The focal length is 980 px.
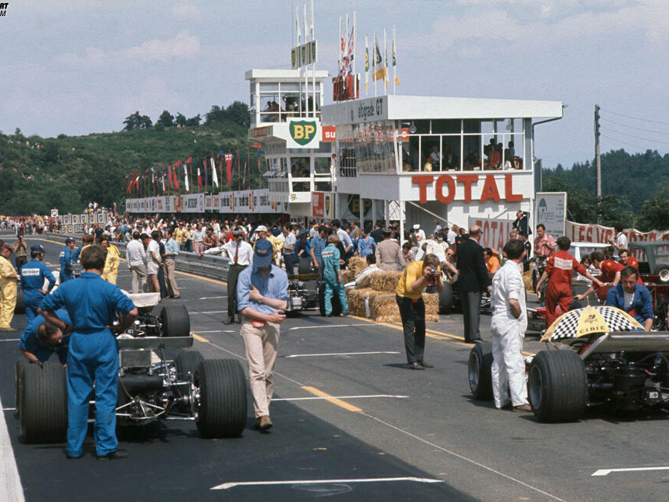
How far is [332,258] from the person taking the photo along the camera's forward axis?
20875 mm

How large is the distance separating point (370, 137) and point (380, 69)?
5620mm

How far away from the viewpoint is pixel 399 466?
821cm

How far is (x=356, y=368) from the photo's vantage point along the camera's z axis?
46.4 feet

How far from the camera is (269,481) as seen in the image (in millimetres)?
7701

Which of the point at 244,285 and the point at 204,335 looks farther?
the point at 204,335

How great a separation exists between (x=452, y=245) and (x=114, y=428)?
1917 cm

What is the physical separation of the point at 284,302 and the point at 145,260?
593 inches

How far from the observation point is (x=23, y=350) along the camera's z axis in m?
10.2

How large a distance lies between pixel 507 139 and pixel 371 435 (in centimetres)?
3299

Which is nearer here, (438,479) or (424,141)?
(438,479)

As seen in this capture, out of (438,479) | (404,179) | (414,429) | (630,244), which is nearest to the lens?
(438,479)

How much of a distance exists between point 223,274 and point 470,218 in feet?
29.4

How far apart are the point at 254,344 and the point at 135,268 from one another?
14971 millimetres

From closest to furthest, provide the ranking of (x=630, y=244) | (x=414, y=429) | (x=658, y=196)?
1. (x=414, y=429)
2. (x=630, y=244)
3. (x=658, y=196)

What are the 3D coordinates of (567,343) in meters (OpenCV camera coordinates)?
(2.55, 1.02, 10.69)

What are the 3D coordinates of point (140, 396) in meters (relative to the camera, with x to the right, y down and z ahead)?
(-1.86, 1.40, 9.40)

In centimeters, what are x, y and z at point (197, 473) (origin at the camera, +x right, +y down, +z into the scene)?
(-111, 181, 796)

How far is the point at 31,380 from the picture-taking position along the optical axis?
8971mm

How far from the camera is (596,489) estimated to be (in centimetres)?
731

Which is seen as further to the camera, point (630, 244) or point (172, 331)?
point (630, 244)

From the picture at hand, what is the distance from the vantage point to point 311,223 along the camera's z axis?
63.1 meters

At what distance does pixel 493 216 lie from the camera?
41.3m
